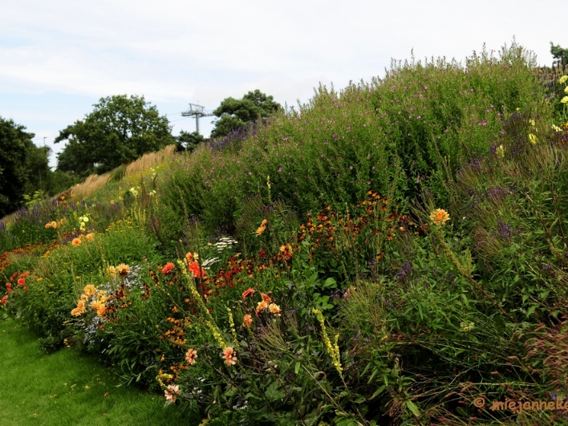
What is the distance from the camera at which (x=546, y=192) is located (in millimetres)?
3112

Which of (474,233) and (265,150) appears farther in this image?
(265,150)

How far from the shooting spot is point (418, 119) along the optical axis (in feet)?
18.5

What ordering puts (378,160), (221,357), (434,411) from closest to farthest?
(434,411) < (221,357) < (378,160)

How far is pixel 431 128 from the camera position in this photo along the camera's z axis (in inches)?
213

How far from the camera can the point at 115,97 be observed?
36.9m

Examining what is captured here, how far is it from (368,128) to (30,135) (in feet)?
133

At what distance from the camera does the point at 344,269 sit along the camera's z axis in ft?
12.5

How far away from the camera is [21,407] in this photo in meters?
4.92

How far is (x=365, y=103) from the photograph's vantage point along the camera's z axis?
7011 mm

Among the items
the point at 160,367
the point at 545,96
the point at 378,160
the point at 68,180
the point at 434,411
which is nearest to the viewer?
the point at 434,411

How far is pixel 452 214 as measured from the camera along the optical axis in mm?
4092

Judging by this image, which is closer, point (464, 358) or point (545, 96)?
point (464, 358)

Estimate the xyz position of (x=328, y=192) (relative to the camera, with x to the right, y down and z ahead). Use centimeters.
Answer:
(49, -23, 541)

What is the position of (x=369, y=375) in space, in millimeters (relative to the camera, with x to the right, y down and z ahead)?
(476, 901, 2718)

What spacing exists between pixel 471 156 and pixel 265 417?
3.36 meters

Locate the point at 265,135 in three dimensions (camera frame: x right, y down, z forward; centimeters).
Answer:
(-28, -121, 771)

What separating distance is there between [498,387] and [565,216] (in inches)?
54.3

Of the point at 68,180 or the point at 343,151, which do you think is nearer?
the point at 343,151

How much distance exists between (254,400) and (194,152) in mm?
8306

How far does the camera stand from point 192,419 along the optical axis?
3726 mm

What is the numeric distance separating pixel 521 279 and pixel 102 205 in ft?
31.7

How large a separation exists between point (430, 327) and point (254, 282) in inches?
65.5
